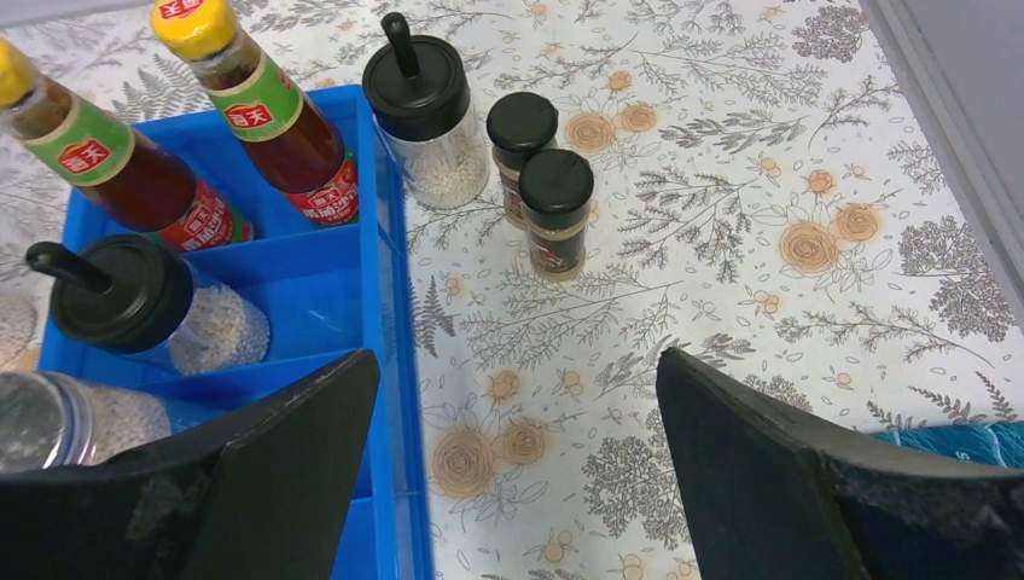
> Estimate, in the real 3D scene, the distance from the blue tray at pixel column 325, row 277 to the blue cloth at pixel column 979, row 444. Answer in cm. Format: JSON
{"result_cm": 43}
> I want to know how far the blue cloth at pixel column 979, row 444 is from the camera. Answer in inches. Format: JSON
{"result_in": 12}
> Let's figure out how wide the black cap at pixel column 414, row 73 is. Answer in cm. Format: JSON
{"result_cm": 7}
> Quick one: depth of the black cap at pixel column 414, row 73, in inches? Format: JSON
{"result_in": 12}
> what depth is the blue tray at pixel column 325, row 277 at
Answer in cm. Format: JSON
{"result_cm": 38}
